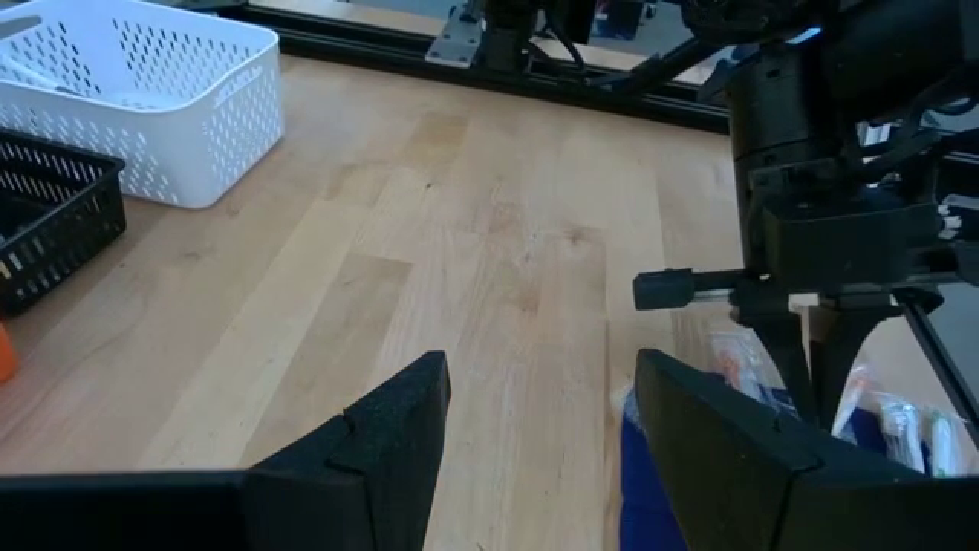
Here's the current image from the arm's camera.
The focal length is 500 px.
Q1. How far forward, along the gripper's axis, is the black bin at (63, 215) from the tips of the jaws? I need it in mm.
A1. about 183 millimetres

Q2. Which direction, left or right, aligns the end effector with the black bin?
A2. left

